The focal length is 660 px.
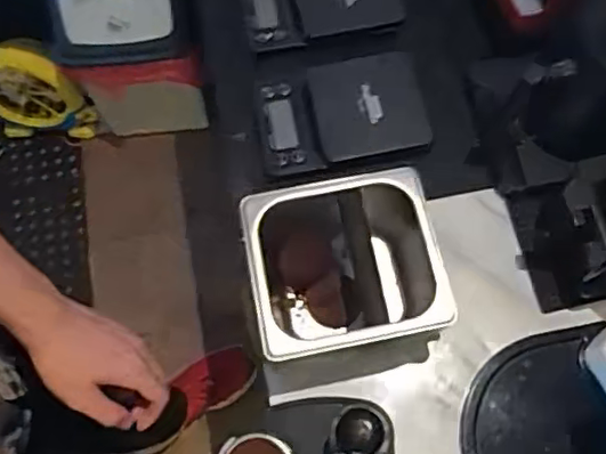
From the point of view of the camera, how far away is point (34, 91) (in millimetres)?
1495

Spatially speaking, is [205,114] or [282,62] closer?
[282,62]

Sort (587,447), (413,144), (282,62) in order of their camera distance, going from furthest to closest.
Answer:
1. (282,62)
2. (413,144)
3. (587,447)

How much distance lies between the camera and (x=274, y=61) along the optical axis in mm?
794

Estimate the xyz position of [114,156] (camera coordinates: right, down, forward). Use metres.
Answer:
(-0.459, -0.173, 1.636)

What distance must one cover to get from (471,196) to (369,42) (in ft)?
0.732

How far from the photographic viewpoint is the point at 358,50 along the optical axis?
773mm

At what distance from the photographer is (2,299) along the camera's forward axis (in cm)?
52.6

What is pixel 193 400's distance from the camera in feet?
4.390

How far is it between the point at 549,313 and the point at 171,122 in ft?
3.755

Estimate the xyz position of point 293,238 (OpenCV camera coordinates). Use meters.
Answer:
(-0.009, 0.012, 0.676)

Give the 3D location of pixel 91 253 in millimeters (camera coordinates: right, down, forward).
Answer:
(-512, 64, 1636)

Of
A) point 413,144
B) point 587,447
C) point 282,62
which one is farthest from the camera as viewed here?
point 282,62

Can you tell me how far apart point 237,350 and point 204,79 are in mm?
555

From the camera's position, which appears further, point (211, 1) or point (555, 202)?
point (211, 1)

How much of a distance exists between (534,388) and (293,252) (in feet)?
0.921

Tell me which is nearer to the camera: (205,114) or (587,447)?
(587,447)

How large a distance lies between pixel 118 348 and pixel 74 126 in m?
1.122

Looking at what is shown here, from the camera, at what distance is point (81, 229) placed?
1.588 meters

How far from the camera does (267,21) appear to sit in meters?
0.811

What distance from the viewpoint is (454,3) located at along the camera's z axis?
0.770 metres

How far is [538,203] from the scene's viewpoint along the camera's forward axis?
0.709 m

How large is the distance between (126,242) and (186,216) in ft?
0.516
